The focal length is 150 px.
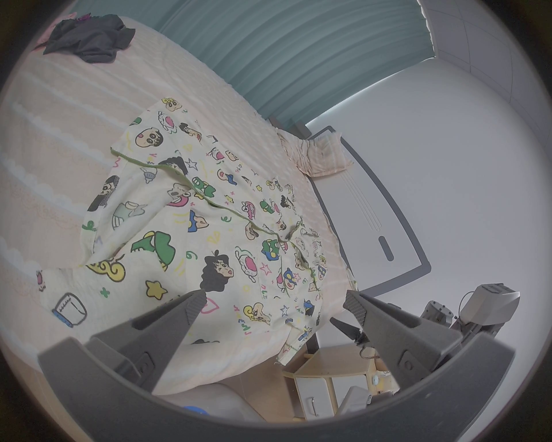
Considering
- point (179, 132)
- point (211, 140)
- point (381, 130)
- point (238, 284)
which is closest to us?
point (238, 284)

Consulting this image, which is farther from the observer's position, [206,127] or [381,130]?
[381,130]

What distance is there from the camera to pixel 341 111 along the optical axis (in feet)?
4.167

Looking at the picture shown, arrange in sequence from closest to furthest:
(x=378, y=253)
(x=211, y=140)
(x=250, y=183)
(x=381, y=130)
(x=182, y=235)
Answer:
1. (x=182, y=235)
2. (x=211, y=140)
3. (x=250, y=183)
4. (x=378, y=253)
5. (x=381, y=130)

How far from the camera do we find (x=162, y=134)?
191mm

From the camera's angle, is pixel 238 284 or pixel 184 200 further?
pixel 238 284

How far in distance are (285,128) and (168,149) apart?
5.727 feet

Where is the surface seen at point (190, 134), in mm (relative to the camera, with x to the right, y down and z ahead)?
(-177, -180, 259)

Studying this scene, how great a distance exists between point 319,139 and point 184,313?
139.8 centimetres

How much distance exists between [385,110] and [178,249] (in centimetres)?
171.8

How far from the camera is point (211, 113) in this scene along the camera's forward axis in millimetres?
387

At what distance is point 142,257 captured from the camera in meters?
0.118

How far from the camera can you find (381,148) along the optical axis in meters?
0.904

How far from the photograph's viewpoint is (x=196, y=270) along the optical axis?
0.165m

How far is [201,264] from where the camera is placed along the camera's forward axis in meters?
0.174

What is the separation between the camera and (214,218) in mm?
226

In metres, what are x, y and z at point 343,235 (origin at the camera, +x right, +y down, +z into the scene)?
(0.441, 0.093, 0.910)

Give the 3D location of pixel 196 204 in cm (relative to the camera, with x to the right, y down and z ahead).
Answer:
(-11.6, -2.4, 20.3)

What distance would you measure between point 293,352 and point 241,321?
144mm

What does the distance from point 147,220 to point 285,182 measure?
1.828 feet

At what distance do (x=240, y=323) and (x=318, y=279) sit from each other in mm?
280

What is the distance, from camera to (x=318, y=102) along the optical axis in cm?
134.8
